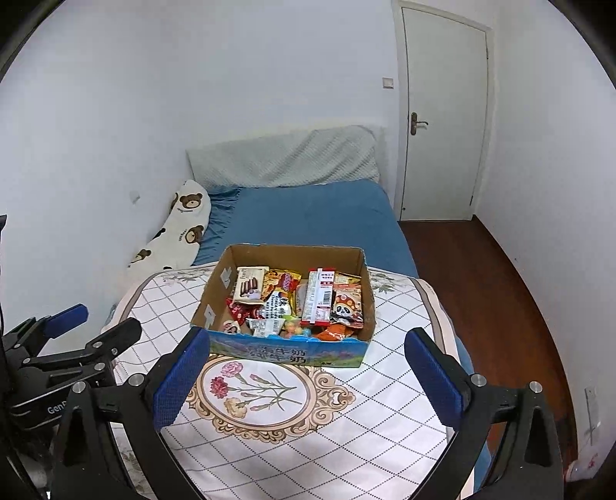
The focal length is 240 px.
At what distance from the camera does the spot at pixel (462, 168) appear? 6 ft.
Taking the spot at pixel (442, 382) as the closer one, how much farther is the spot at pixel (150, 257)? 4 ft.
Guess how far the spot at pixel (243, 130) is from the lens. 5 ft.
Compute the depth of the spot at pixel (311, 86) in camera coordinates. 5 ft.
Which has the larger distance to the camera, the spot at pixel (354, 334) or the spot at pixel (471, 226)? The spot at pixel (471, 226).
